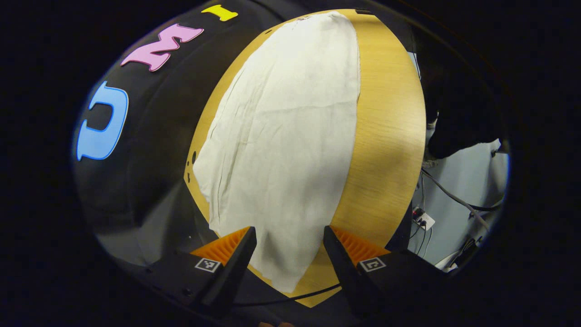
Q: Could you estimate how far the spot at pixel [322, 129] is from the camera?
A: Roughly 17.3cm.
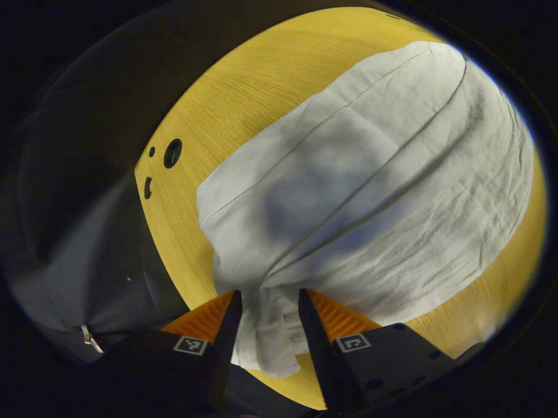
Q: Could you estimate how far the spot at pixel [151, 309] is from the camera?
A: Roughly 40.2cm.
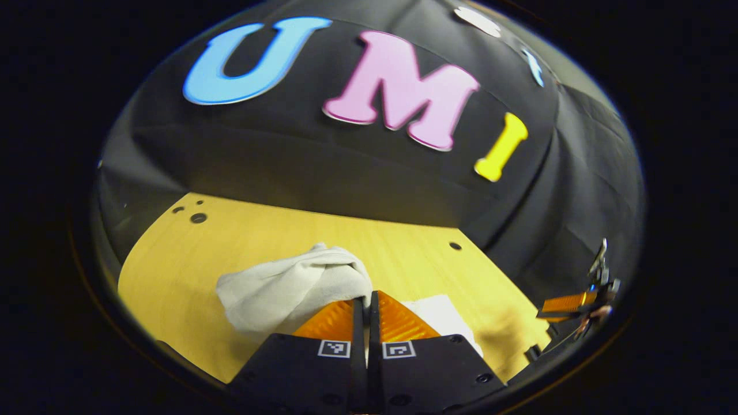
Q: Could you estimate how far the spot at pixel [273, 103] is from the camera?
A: Roughly 25.9cm.
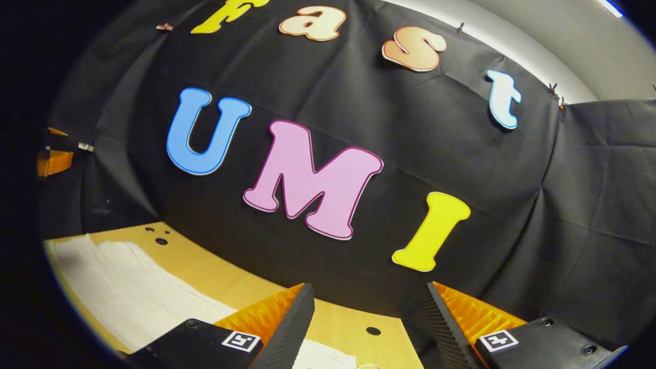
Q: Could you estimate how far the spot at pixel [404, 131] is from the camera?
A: Roughly 64.4cm.
